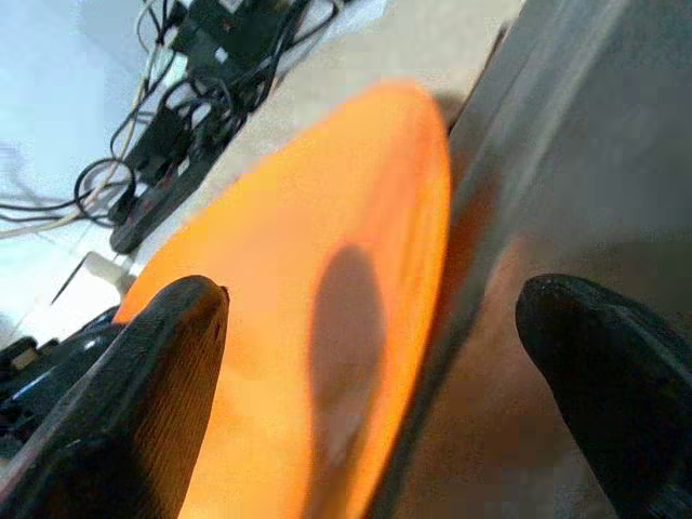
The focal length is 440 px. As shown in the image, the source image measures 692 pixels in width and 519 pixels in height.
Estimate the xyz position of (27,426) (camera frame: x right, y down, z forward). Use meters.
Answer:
(-0.166, 0.091, 0.228)

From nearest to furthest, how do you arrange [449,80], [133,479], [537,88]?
[133,479]
[537,88]
[449,80]

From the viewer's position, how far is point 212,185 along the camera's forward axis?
13.48 inches

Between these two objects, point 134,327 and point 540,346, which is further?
point 540,346

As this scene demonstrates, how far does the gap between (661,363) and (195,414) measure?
0.08 meters

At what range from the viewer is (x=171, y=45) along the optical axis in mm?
560

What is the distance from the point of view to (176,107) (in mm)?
495

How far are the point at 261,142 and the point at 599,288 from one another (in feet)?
0.96

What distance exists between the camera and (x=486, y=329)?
11.1cm

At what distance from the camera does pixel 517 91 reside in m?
0.14

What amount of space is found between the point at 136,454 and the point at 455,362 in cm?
7.3

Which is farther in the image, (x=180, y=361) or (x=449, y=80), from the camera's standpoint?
(x=449, y=80)

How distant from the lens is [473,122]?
148 millimetres

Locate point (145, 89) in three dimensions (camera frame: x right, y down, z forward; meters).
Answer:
(-0.274, -0.227, 0.598)

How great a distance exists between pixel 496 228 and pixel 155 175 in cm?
46.4

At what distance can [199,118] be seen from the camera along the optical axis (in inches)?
20.40

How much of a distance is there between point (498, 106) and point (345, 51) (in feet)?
0.72

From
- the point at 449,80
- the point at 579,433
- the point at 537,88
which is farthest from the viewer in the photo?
the point at 449,80

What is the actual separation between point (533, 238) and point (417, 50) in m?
0.14

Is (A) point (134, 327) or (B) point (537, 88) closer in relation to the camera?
(A) point (134, 327)

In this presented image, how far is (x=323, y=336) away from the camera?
142 mm

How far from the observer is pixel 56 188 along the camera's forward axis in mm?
647

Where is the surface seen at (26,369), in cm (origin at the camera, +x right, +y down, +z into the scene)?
(-17.2, 6.2, 23.5)
